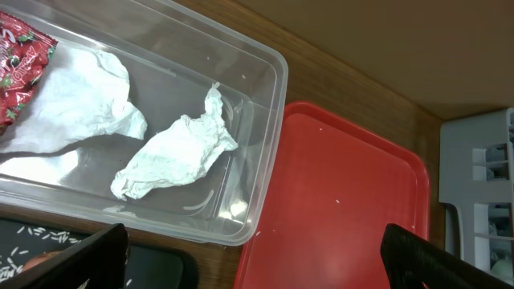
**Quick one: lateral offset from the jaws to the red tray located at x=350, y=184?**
right by 13.9 cm

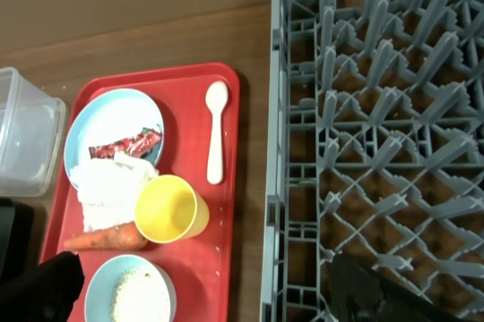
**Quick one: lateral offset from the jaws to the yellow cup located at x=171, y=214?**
left by 4.4 cm

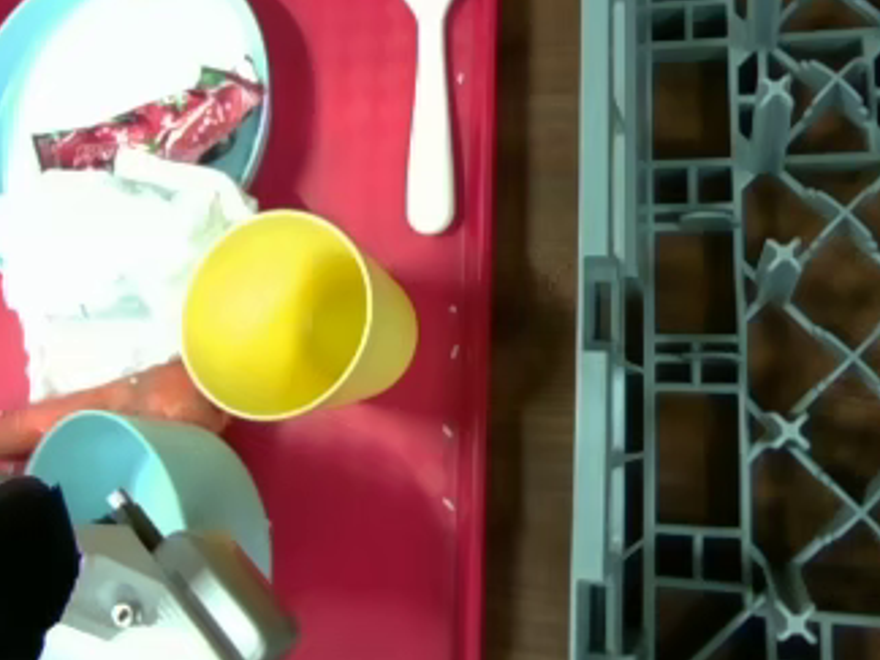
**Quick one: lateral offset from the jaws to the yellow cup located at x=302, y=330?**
left by 7.8 cm

